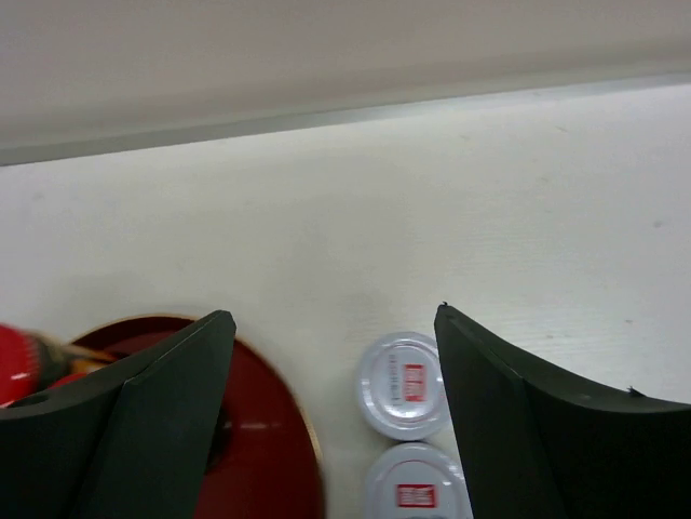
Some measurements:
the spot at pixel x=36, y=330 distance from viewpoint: 16.0 inches.
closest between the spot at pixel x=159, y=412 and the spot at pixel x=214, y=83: The spot at pixel x=159, y=412.
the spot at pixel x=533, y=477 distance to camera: 2.8 inches.
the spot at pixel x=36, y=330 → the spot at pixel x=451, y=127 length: 17.7 inches.
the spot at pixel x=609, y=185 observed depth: 14.6 inches.
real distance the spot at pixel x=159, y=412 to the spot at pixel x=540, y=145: 15.8 inches.
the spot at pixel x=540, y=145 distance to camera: 15.6 inches.
